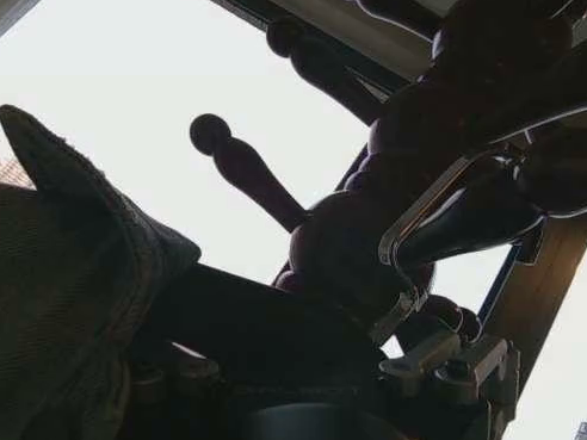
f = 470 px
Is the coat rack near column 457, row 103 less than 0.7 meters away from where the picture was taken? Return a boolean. True
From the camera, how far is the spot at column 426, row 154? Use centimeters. 28.3 centimeters
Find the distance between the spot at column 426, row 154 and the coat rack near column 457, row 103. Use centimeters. 4.3 centimeters
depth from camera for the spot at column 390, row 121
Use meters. 0.300 meters
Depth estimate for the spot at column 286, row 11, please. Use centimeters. 136.4 centimeters
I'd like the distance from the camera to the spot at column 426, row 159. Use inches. 11.1 inches
